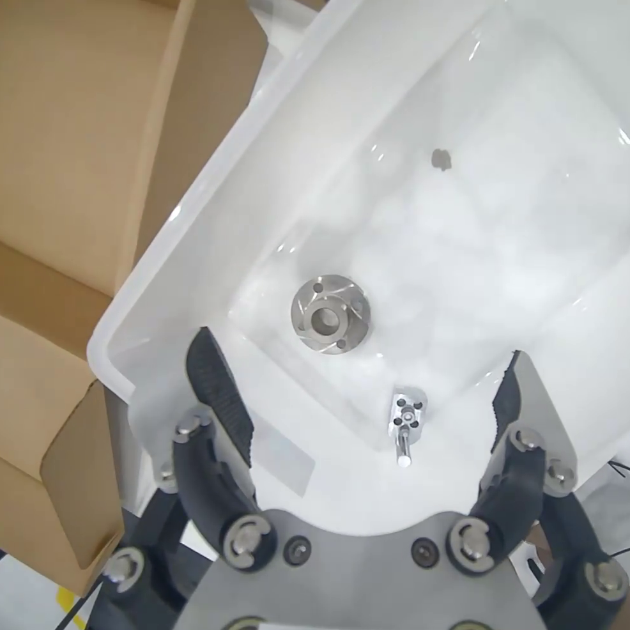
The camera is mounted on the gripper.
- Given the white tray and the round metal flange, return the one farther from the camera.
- Looks like the round metal flange.
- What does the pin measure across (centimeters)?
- Looks like 2.6 centimetres.
